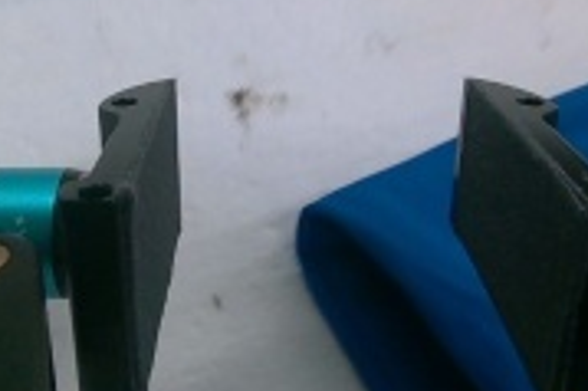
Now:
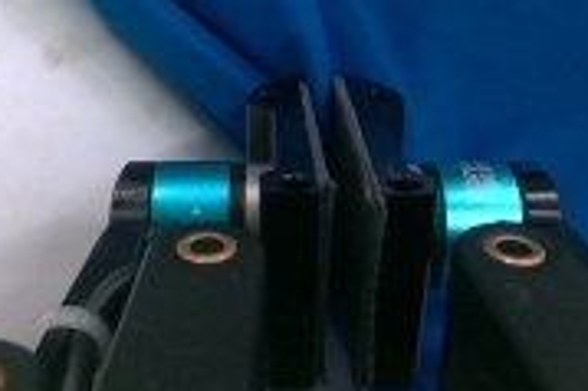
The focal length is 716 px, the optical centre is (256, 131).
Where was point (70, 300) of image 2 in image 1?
on the gripper
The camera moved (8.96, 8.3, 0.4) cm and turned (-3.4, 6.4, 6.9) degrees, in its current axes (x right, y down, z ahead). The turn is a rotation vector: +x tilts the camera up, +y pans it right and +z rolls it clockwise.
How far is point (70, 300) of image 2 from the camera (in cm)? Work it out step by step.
In image 1: it moves with the camera, so can't triangulate
Depth ≈ 7.1 cm
